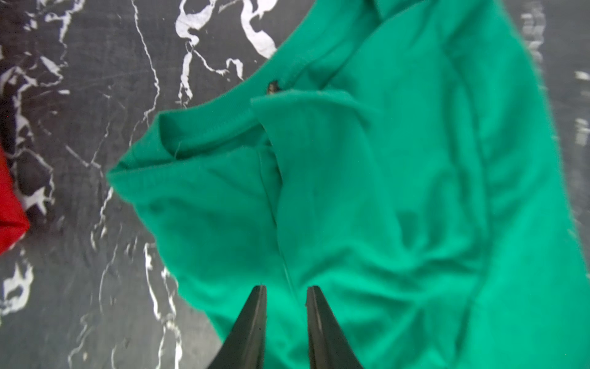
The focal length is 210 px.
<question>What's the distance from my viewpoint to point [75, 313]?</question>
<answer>It's about 12.4 cm away.</answer>
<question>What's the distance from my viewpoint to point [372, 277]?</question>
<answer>It's about 12.1 cm away.</answer>
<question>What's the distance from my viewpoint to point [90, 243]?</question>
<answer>It's about 12.4 cm away.</answer>
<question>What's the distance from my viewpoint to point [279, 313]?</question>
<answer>It's about 11.9 cm away.</answer>
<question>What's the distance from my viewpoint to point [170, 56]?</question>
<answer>It's about 12.5 cm away.</answer>
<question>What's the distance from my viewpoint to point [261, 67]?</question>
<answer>It's about 12.5 cm away.</answer>
